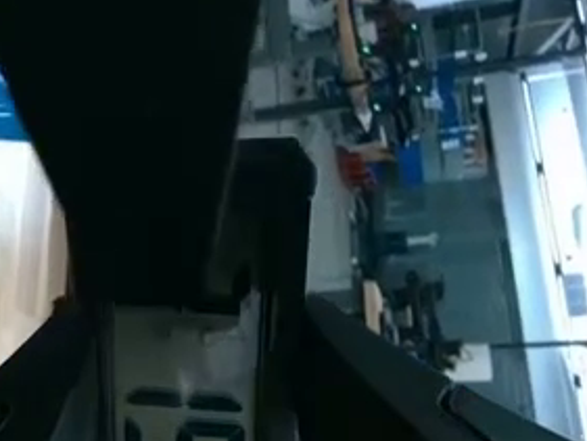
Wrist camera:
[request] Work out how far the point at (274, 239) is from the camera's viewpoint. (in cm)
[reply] 9.1 cm
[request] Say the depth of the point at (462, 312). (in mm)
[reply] 4330 mm
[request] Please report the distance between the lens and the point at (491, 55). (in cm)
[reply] 461.4 cm
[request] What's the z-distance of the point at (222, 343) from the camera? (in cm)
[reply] 9.2 cm
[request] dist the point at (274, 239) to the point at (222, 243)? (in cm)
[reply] 0.7 cm
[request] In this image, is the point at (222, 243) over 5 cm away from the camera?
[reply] Yes
